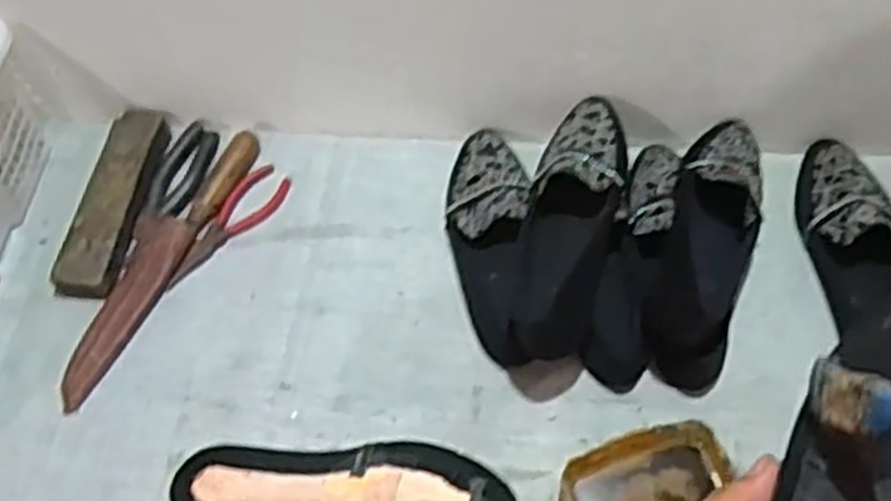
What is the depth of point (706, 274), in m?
0.74
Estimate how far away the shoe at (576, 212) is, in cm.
76.6
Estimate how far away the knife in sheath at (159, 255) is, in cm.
85.3
